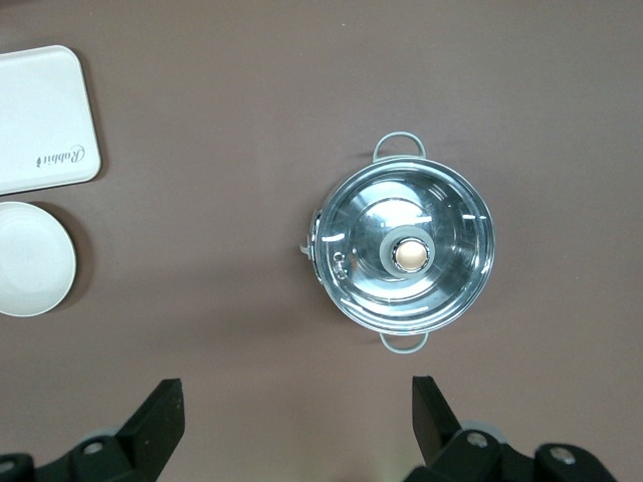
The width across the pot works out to twenty-five centimetres.
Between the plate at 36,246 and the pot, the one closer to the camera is the pot.
